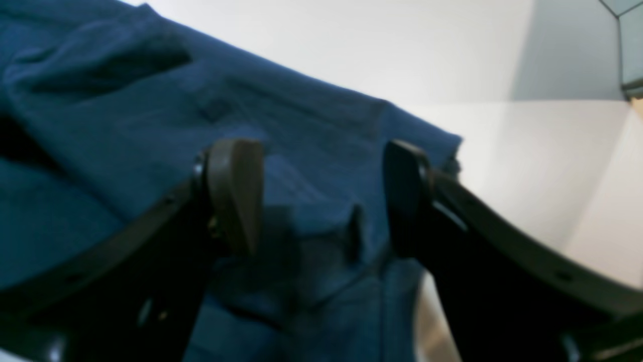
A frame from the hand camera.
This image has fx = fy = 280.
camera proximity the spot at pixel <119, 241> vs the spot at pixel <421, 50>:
the spot at pixel <119, 241>
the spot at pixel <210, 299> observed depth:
14.6 cm
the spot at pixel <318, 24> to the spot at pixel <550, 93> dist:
20.5 cm
